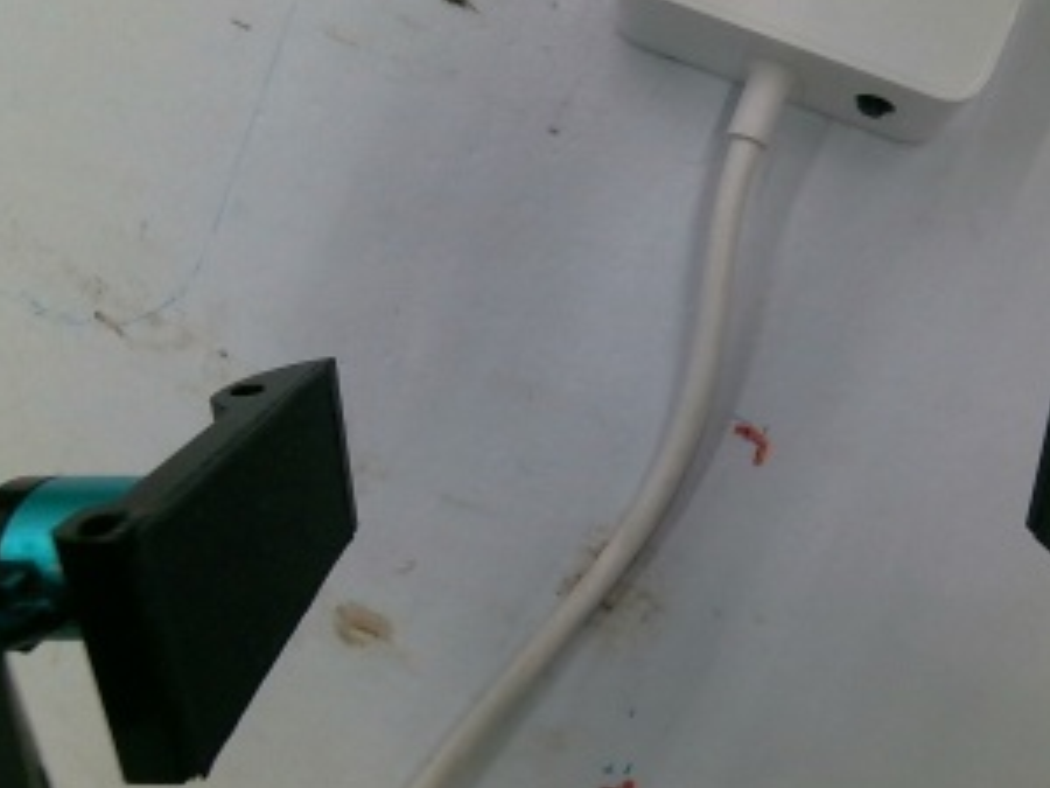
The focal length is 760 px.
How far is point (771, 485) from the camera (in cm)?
18.8
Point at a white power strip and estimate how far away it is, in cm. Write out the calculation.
Location: (887, 29)
Opposite edges: (656, 50), (999, 50)
Apparent size = 999 - 656 = 343 px
Actual size ≈ 7.7 cm
Distance = focal length · actual size / apparent size = 760 · 7.7 / 343 = 17.1 cm
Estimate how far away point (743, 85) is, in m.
0.188
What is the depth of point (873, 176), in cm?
18.6
